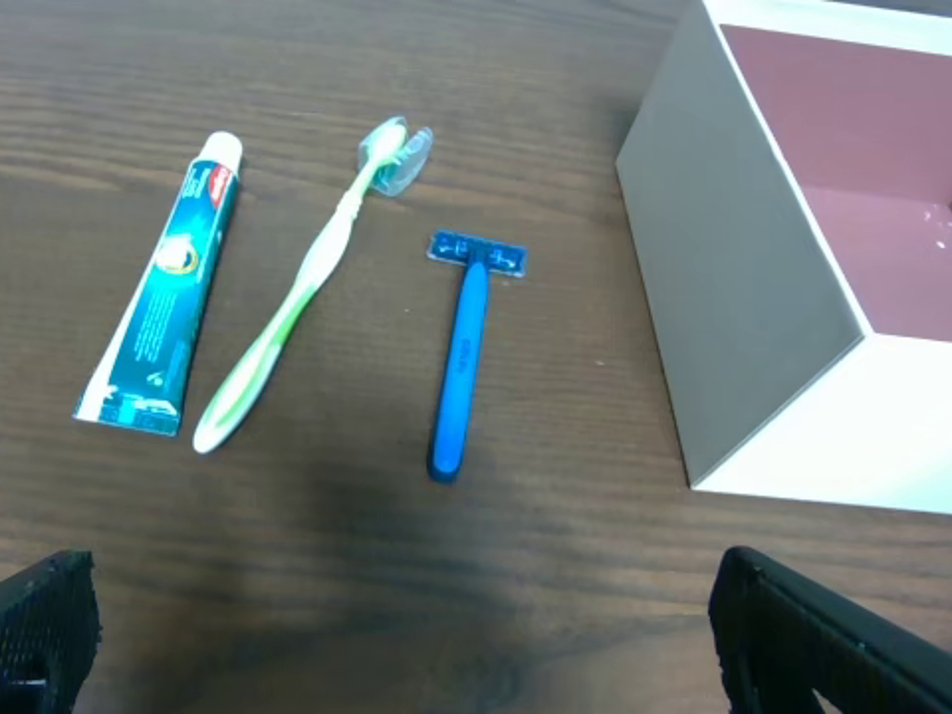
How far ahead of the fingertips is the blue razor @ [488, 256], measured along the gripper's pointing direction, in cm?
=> Around 20.0 cm forward.
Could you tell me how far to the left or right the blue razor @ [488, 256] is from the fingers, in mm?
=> That's 42 mm to the right.
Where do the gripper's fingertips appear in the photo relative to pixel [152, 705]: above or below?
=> The gripper's fingertips appear above pixel [152, 705] in the photo.
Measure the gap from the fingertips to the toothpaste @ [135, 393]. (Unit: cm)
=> Distance is 15.2 cm.
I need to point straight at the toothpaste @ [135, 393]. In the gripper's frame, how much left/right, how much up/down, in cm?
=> You'd move 8.7 cm to the left and 3.5 cm down.
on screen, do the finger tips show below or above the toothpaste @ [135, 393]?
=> In the picture, the finger tips are below the toothpaste @ [135, 393].
